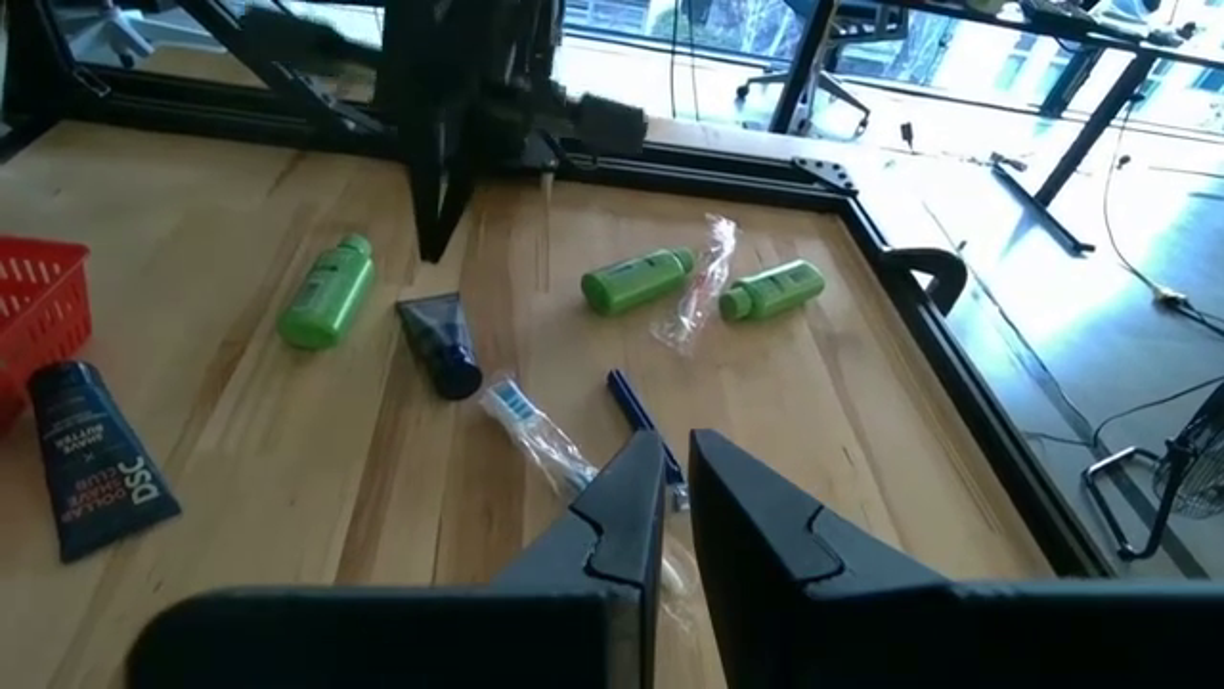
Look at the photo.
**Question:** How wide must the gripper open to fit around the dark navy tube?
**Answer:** Around 3.7 cm, I'd say.

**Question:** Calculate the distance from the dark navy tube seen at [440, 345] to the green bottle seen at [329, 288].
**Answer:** Around 8.8 cm.

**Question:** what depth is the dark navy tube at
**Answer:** Approximately 38.6 cm.

